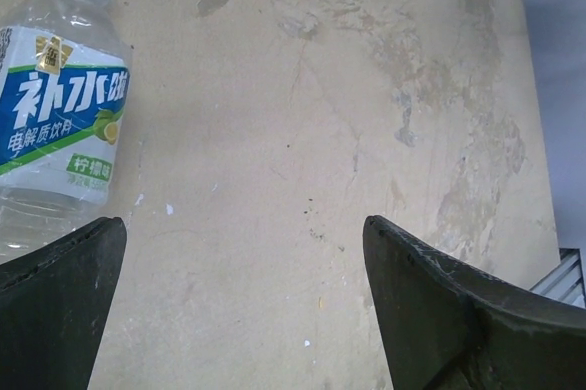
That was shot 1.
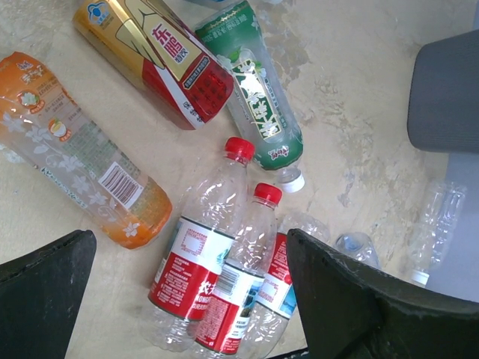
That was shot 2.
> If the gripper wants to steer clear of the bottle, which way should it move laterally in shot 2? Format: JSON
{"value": "right"}
